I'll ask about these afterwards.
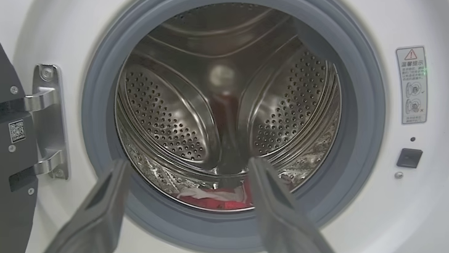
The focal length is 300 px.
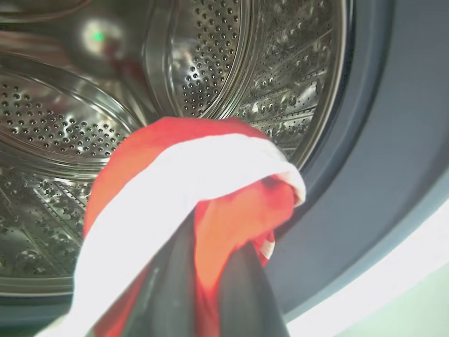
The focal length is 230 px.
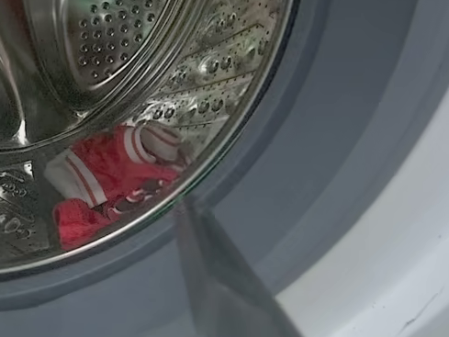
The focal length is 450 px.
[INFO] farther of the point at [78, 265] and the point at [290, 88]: the point at [78, 265]
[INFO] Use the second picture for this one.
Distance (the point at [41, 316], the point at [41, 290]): 0.025 m
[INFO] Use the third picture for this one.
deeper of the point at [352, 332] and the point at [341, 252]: the point at [352, 332]
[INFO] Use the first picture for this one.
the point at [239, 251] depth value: 0.408 m
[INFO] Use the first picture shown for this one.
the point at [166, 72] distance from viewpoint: 0.713 m
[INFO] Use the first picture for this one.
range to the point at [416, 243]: 0.379 m
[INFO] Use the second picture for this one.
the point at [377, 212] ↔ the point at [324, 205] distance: 0.042 m
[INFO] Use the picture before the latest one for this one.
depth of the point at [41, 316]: 0.167 m
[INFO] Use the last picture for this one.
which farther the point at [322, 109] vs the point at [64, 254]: the point at [64, 254]
